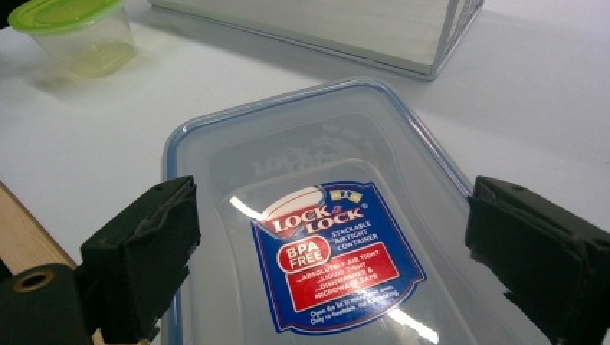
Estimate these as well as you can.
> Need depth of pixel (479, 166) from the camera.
212 mm
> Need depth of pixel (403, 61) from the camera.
273 mm
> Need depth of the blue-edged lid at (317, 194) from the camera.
121 mm
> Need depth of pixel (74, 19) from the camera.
288 mm
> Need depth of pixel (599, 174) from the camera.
198 mm
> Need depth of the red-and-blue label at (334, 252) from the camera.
106 mm
